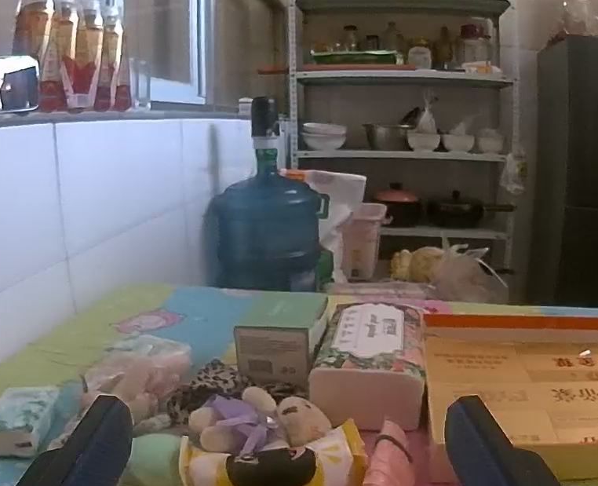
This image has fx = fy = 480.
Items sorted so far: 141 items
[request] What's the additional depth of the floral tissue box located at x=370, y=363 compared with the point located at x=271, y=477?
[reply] 9.4cm.
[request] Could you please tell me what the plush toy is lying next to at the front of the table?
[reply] The plush toy is lying next to a yellow, black and white package.
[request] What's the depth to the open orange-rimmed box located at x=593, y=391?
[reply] 36.7cm.
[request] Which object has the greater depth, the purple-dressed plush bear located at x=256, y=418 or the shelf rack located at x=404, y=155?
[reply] The shelf rack.
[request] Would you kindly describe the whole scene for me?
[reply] A colourful surface in the foreground holds a plush toy, several boxes and assorted packages, with dark gripper fingers at the bottom edge. Behind it are a large blue water bottle and a metal shelf rack with bowls, pots and jars. A white tiled wall and a window ledge with bottles are on the left.
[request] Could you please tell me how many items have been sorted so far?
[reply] So far, 141 items have been sorted.
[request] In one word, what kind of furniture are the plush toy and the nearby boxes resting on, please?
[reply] Table
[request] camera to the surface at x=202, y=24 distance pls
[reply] 128.9cm.
